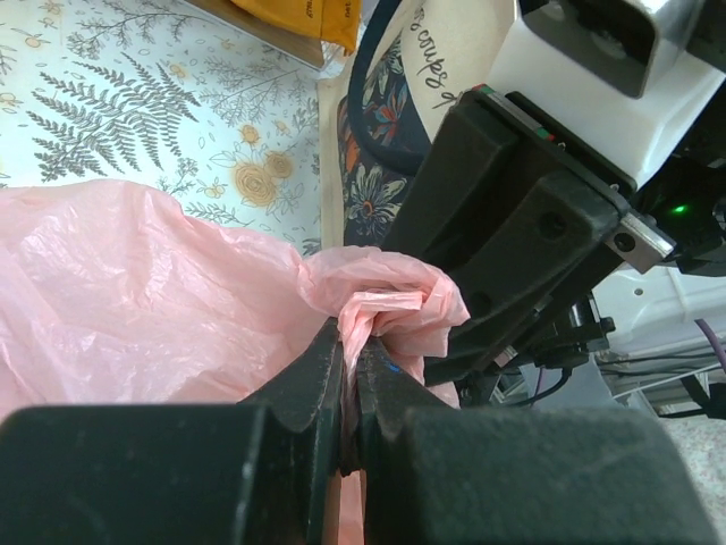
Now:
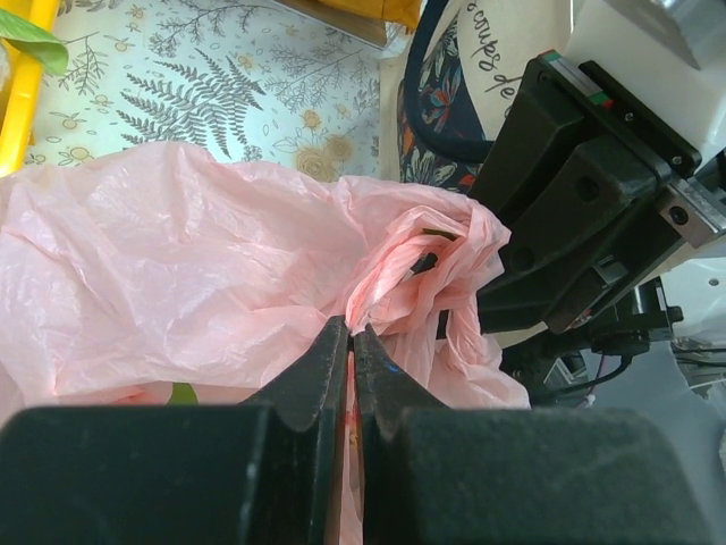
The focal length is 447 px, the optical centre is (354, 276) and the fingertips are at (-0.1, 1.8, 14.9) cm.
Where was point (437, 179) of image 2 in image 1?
[385, 195]
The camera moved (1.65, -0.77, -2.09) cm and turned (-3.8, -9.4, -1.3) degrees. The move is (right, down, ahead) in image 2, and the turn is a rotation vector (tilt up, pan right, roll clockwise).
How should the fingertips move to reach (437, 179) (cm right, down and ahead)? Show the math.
Same point in image 1: (385, 195)
Lens distortion: small
Without the rotation = (385, 195) rotated by (3.8, 9.4, 1.3) degrees = (464, 163)
Parallax in x = 464 - 437 = 27 px
Pixels from centre = 464 - 354 = 110 px
Depth = (focal length * move right - pixels from centre * move ahead) / parallax = (447 * 1.65 - 110 * (-2.09)) / 27 = (737.55 - (-229.9)) / 27 = 967.45 / 27 = 35.8 cm
Right of the camera = (x - centre x) * depth / focal length = (437 - 354) * 35.8 / 447 = 6.6 cm
Down from the camera = (y - centre y) * depth / focal length = (179 - 276) * 35.8 / 447 = -7.8 cm
Offset = (right, down, depth) - fingertips = (6.6, -7.8, 35.8) - (-0.1, 1.8, 14.9) = (6.7, -9.6, 20.9) cm
Is that point where the fingertips would close? no
